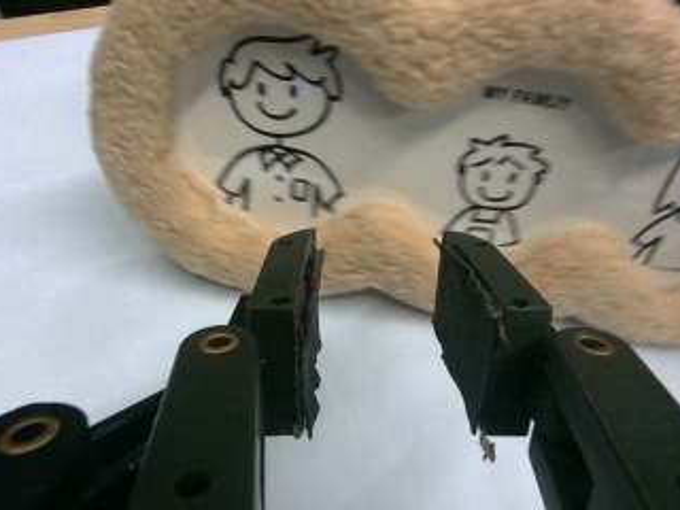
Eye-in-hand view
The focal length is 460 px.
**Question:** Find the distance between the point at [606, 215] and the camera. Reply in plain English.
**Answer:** Close to 163 mm.

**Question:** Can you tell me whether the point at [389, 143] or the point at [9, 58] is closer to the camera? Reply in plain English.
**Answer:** The point at [389, 143] is in front.

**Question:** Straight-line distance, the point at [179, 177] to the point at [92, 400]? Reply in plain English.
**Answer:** Roughly 85 mm.

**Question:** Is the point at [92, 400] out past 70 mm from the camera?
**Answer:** yes

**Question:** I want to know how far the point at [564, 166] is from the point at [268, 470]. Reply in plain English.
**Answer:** Just about 142 mm.

